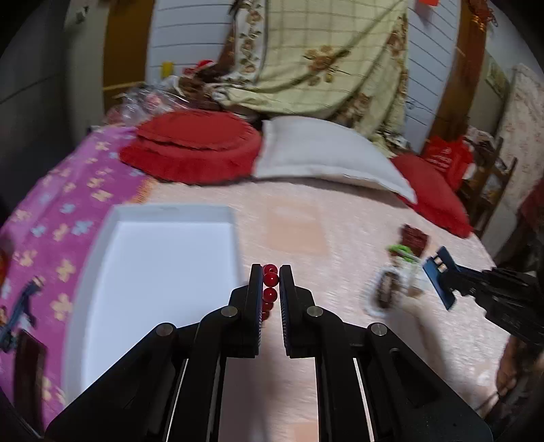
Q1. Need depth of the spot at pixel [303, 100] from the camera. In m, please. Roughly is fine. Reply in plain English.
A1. From the viewpoint of this photo, the spot at pixel [303, 100] is 0.77 metres away.

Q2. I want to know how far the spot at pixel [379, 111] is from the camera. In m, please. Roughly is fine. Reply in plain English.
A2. The distance from the camera to the spot at pixel [379, 111] is 0.83 metres.

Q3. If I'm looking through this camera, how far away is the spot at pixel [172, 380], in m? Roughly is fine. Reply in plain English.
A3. The distance between the lens and the spot at pixel [172, 380] is 0.05 metres.

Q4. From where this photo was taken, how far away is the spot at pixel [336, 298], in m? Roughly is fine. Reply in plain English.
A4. Measured from the camera, the spot at pixel [336, 298] is 0.27 metres away.

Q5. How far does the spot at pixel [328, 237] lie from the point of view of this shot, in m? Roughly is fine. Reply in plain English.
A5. The spot at pixel [328, 237] appears at a camera distance of 0.36 metres.

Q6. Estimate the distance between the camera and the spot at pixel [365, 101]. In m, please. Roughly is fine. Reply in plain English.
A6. Relative to the camera, the spot at pixel [365, 101] sits at a depth of 0.79 metres.

